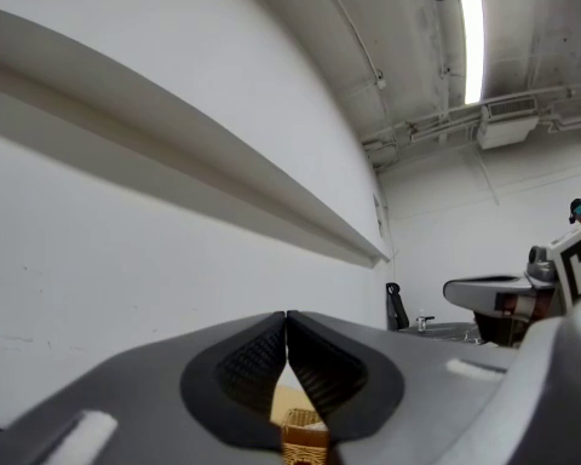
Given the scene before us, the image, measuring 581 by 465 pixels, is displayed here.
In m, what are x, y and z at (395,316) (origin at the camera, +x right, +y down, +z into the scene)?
(1.301, 1.047, 2.009)

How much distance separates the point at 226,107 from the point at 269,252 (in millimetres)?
485

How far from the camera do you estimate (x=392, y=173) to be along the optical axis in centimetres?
283.7

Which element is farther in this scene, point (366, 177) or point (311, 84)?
point (366, 177)

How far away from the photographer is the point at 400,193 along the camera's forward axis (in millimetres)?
2710

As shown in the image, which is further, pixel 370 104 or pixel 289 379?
pixel 370 104

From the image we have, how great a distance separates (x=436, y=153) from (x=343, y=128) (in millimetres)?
2216

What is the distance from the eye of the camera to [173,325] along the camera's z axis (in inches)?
13.69

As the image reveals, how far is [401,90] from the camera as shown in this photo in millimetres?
1677

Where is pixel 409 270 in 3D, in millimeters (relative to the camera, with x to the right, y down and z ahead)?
(1724, 561, 2386)

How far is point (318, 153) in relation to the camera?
814 mm

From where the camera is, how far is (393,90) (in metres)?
1.692

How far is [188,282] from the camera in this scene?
399mm

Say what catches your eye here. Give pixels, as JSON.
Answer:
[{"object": "box", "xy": [305, 449]}]

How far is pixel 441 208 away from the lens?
2.306m

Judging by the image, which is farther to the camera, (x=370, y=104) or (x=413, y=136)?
(x=413, y=136)

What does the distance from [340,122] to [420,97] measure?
1.430 metres

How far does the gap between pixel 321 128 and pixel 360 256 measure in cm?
120.7
